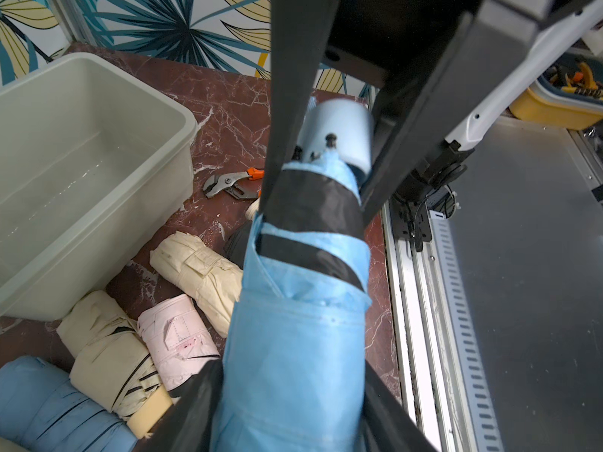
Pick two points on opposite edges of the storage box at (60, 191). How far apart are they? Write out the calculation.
Physical size: about 31.1 cm
Edges: (60, 58), (60, 317)
Apparent size = 317 - 58 = 259 px
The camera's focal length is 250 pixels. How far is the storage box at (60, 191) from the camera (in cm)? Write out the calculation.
Distance from the camera = focal length * physical size / apparent size = 250 * 31.1 / 259 = 30.0 cm
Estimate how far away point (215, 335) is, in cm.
35.1
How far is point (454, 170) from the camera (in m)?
0.380
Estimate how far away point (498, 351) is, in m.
0.393
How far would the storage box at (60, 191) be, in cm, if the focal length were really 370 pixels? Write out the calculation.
Distance from the camera = focal length * physical size / apparent size = 370 * 31.1 / 259 = 44.4 cm
